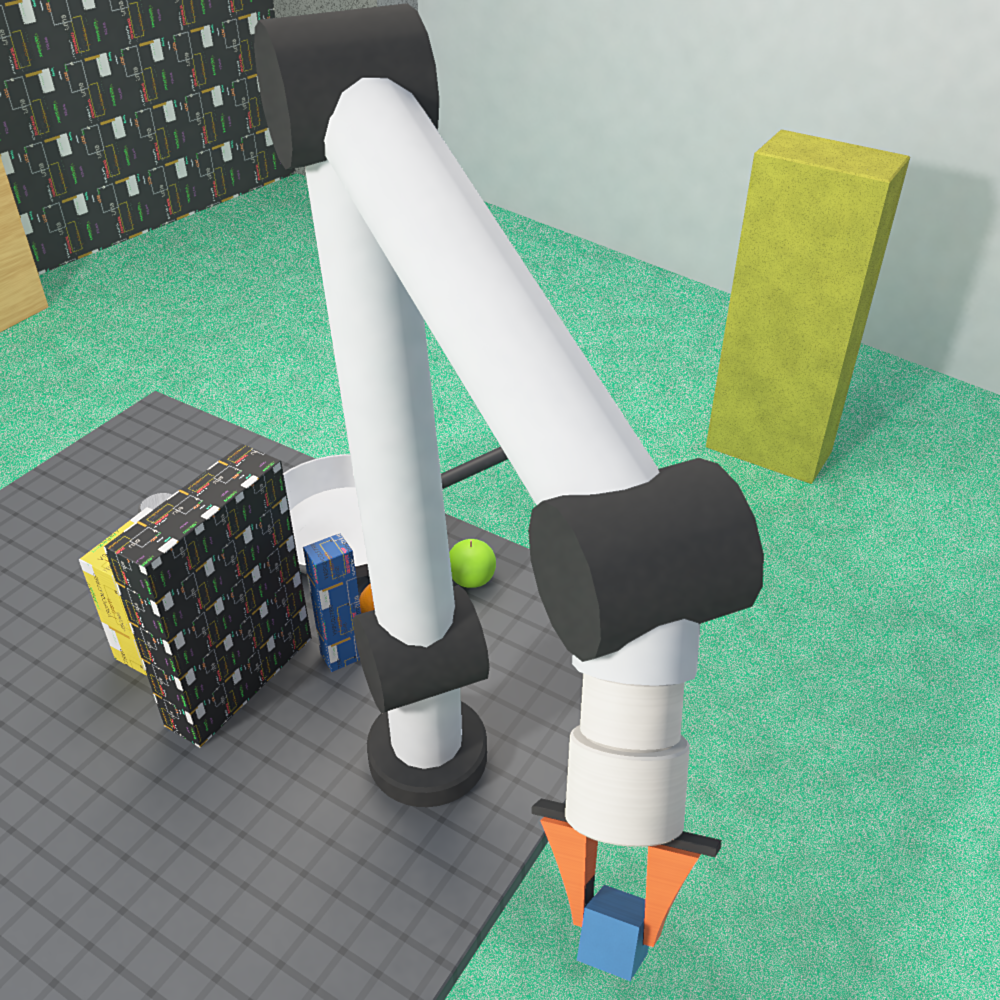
Q: Please verify whether the lens is less than 80 centimetres from the box seen at column 214, row 591.
A: no
Q: Please verify whether the lens is less than 60 centimetres from the spot at column 198, row 618.
A: no
Q: Please verify whether the lens is less than 140 centimetres from the block seen at column 613, row 933.
A: yes
Q: Please verify whether the lens is less than 200 centimetres from the spot at column 169, row 616.
A: yes
Q: Please verify whether the lens is less than 80 centimetres from the spot at column 245, row 651.
A: no
